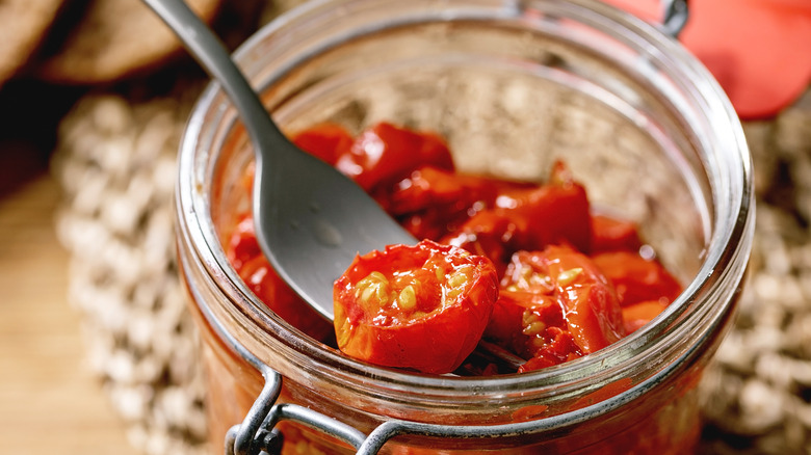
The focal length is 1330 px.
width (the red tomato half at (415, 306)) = 2.5 cm
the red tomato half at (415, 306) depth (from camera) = 20.4 cm
